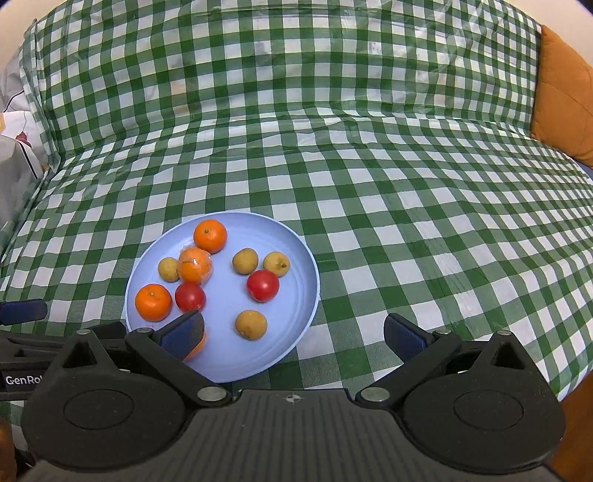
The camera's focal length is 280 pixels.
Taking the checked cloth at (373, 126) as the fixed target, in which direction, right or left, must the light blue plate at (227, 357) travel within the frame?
right

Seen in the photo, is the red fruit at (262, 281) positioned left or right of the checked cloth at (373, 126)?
left

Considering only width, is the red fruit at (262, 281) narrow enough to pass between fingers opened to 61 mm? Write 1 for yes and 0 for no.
1

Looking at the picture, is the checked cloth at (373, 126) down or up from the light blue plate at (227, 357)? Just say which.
up

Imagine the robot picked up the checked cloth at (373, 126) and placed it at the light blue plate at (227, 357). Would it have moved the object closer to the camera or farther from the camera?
closer

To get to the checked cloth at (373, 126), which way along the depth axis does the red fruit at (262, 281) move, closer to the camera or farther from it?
farther

